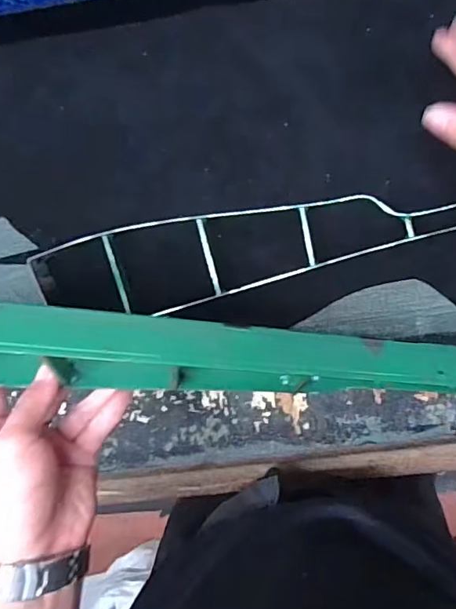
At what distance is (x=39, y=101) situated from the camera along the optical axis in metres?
0.525

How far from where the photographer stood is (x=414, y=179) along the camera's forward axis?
45.6 centimetres

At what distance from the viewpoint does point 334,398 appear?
0.523 metres

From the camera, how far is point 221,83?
48.7cm

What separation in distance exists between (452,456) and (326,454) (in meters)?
0.129

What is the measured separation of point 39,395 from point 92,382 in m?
0.041

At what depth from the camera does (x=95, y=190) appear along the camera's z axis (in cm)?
52.7

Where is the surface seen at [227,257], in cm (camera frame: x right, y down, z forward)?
(0.3, -4.6, 50.3)

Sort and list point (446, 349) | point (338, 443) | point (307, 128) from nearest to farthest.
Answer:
1. point (446, 349)
2. point (307, 128)
3. point (338, 443)

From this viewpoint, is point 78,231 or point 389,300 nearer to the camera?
point 389,300

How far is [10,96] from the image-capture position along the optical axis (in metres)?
0.530

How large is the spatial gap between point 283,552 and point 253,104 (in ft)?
1.267

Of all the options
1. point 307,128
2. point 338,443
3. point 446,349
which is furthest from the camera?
point 338,443

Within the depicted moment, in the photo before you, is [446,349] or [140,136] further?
[140,136]

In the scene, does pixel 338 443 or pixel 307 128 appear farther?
pixel 338 443

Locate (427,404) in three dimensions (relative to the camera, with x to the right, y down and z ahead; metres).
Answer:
(0.211, 0.105, 0.502)

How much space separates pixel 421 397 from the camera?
502 mm

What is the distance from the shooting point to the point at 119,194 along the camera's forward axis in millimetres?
520

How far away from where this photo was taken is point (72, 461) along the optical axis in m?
0.383

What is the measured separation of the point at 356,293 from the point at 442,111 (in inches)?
7.61

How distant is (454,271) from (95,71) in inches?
15.56

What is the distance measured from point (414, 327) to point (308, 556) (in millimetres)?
242

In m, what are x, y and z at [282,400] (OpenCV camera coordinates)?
(0.062, 0.102, 0.535)
